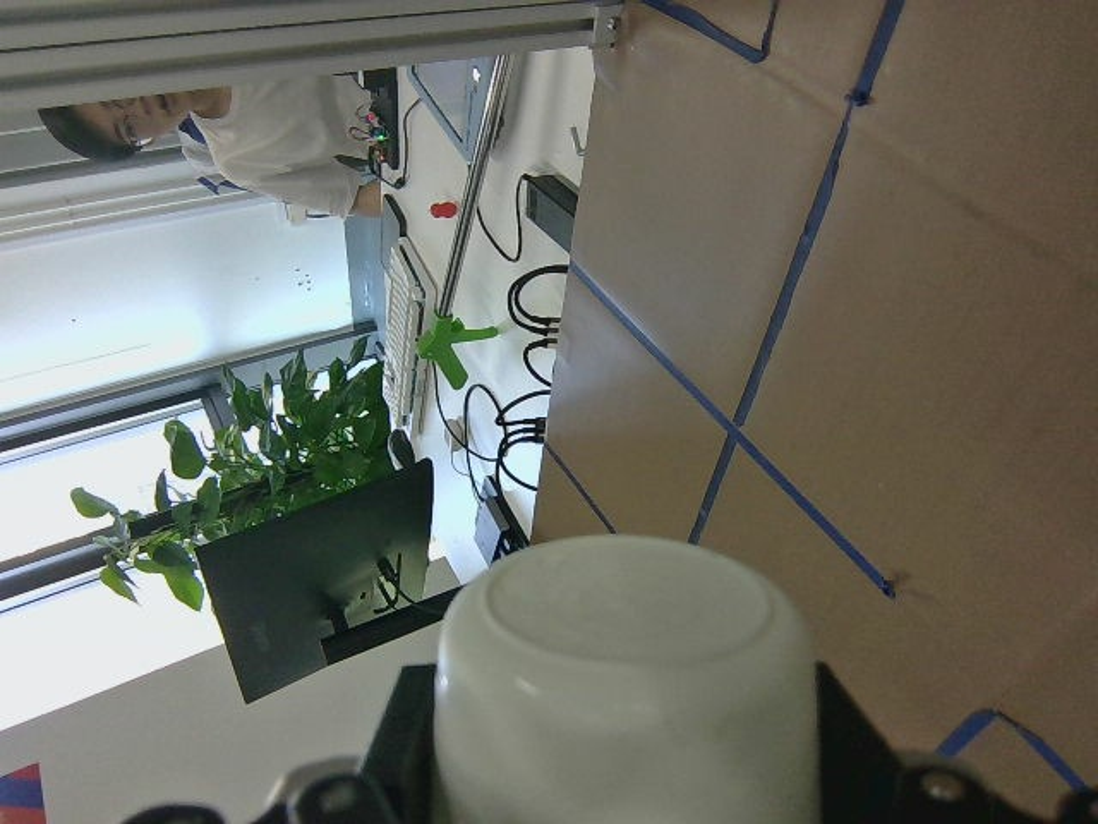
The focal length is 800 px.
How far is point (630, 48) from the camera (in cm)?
57.3
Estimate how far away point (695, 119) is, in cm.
53.9
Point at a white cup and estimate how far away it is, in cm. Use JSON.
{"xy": [627, 678], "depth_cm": 10.2}
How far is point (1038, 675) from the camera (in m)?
0.435
